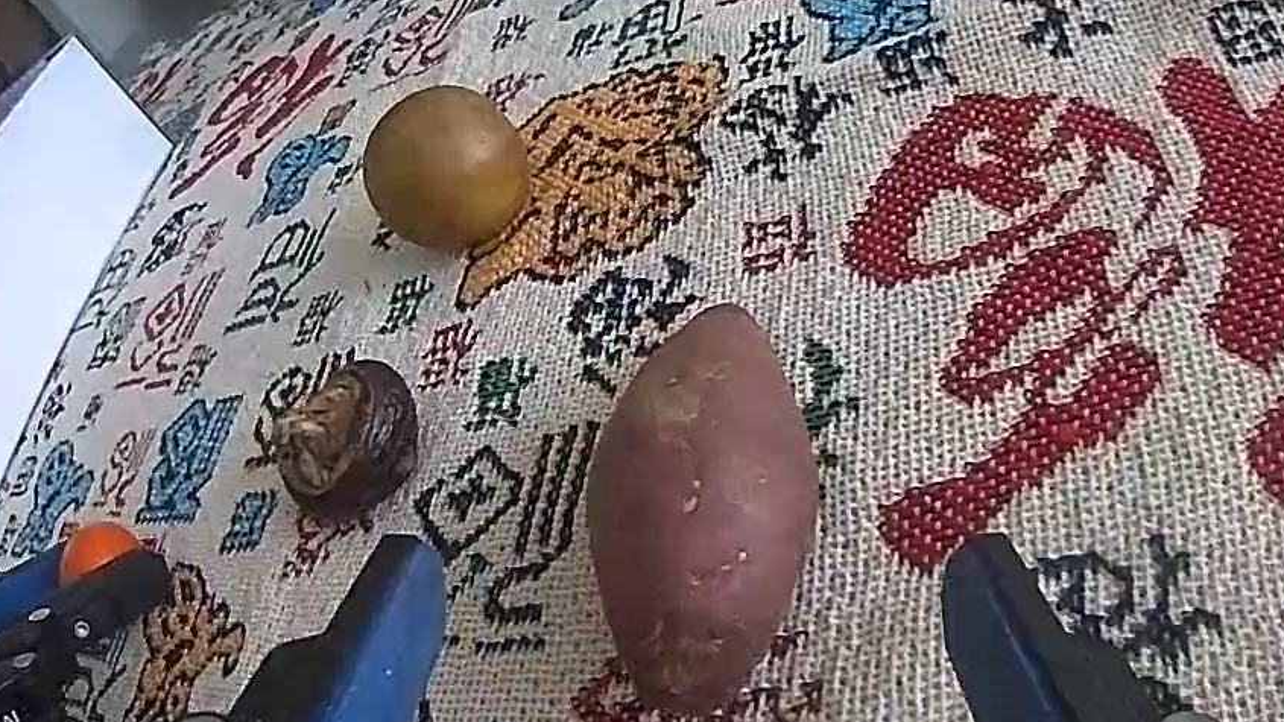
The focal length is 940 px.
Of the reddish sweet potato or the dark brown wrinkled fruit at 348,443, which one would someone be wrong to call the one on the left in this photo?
the reddish sweet potato
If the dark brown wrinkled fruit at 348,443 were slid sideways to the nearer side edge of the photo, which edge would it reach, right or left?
left
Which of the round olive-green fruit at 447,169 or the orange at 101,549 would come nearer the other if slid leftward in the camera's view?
the round olive-green fruit
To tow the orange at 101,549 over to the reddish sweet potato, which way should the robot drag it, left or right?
right
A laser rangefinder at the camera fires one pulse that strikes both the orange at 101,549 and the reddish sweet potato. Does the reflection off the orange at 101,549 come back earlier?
no
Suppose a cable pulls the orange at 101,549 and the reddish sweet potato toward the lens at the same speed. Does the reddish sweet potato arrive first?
yes
